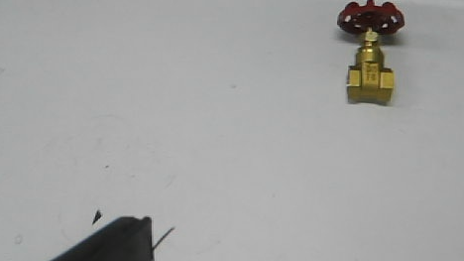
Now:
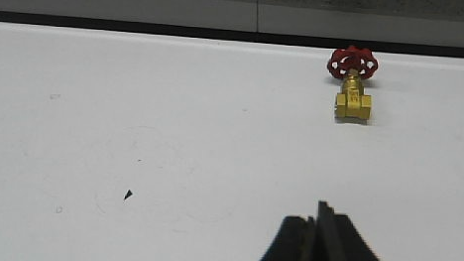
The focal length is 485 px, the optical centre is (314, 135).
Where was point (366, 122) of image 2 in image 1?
[386, 103]
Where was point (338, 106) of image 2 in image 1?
[351, 86]
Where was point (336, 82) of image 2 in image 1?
[349, 39]
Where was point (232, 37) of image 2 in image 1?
out of view
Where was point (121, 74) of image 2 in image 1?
[74, 34]
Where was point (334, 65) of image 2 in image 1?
[347, 19]
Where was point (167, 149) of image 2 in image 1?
[138, 152]
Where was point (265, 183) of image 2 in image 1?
[259, 199]
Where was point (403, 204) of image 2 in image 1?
[427, 226]
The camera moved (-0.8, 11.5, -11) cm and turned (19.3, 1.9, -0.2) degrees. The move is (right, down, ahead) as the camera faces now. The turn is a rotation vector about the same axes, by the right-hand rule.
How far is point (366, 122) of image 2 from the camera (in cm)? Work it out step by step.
Match in image 1: (386, 103)
Lens distortion: small
With the camera's turn undone = (386, 103) rotated by (-19.3, -1.9, 0.2) degrees = (372, 270)
Shift in y = 270 - 122 = 148 px
Pixels from centre = 270 - 135 = 135 px
Depth = (focal length * move down - pixels from centre * move ahead) / shift = (485 * 11.5 - 135 * (-11)) / 148 = (5577.5 - (-1485)) / 148 = 7062.5 / 148 = 47.7 cm
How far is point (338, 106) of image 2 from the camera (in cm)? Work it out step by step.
Match in image 1: (351, 86)
Lens distortion: small
With the camera's turn undone = (351, 86) rotated by (-19.3, -1.9, 0.2) degrees = (335, 252)
Shift in y = 252 - 106 = 146 px
Pixels from centre = 252 - 135 = 117 px
Depth = (focal length * move down - pixels from centre * move ahead) / shift = (485 * 11.5 - 117 * (-11)) / 146 = (5577.5 - (-1287)) / 146 = 6864.5 / 146 = 47.0 cm
